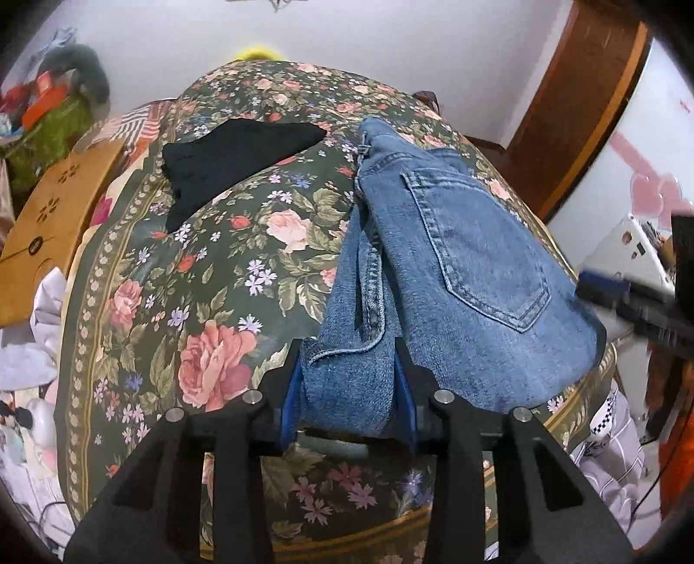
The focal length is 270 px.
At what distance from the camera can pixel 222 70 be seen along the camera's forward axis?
494 millimetres

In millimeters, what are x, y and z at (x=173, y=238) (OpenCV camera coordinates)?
(-185, -44, 238)

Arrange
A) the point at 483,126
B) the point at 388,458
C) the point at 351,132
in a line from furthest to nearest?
the point at 483,126, the point at 351,132, the point at 388,458

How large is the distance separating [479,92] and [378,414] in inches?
89.71

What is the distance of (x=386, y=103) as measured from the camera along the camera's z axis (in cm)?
54.9

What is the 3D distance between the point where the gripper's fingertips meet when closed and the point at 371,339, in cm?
1.3

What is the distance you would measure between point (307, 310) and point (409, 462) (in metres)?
0.11

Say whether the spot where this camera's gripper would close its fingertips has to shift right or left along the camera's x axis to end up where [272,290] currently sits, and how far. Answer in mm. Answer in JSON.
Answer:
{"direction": "left", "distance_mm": 50}

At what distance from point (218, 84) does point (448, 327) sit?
0.73 m

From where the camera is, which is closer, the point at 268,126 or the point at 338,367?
the point at 338,367

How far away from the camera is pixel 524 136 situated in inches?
66.48

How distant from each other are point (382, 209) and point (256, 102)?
0.52 m

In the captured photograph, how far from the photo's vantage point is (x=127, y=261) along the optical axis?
0.23 m

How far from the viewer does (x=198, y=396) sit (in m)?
0.13

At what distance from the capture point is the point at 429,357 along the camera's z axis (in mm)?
129

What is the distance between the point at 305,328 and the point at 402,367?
0.07 meters

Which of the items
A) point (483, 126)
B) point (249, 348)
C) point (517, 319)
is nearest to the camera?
point (249, 348)

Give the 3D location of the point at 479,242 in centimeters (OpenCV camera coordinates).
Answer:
(10.4, -3.0, 19.1)

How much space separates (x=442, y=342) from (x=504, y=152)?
266.1cm

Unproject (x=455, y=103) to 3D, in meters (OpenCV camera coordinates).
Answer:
(0.809, -1.328, 1.559)

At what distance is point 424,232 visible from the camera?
0.18 meters

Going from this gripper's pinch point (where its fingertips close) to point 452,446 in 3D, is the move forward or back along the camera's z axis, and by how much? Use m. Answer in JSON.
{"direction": "back", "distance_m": 0.073}

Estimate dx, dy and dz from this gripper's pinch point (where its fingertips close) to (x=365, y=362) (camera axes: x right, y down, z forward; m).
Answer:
(0.009, 0.005, -0.006)

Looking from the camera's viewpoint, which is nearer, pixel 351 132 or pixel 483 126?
pixel 351 132

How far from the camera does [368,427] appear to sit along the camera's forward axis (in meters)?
0.11

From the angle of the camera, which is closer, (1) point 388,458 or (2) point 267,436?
(2) point 267,436

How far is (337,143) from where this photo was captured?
13.08 inches
